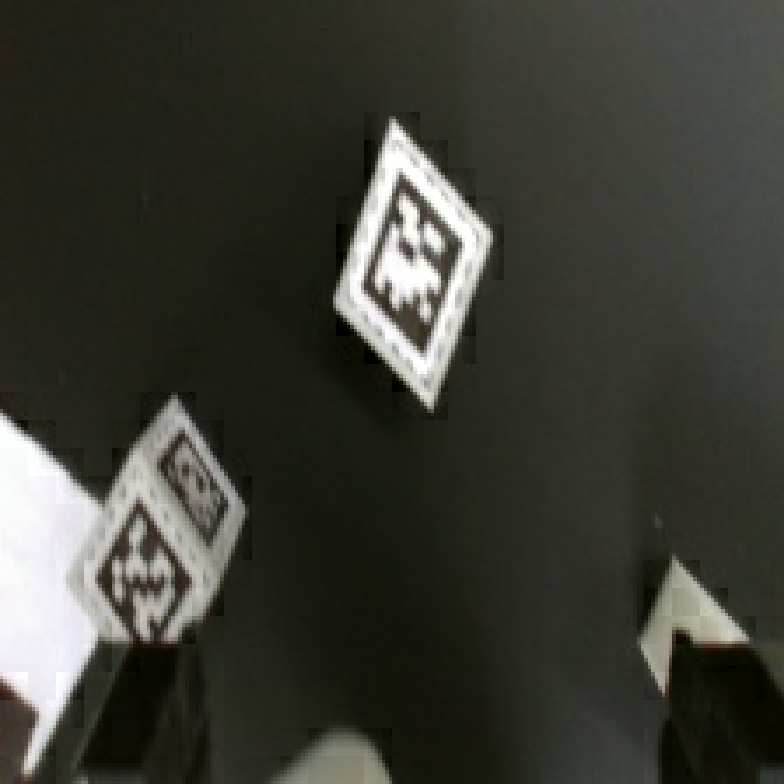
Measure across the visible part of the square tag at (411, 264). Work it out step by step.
Real span ≈ 3.3 cm
Opposite edges: (351, 245), (478, 285)
Span in the image = sqrt((478 - 351)^2 + (285 - 245)^2) = 133 px
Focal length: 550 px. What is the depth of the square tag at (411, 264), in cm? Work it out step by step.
Distance = focal length * real span / span in the image = 550 * 3.3 / 133 = 13.6 cm
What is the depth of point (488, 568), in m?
0.186
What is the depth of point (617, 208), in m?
0.171
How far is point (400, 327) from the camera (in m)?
0.145
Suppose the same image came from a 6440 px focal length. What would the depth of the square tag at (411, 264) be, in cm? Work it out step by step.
Distance = focal length * real span / span in the image = 6440 * 3.3 / 133 = 159.8 cm
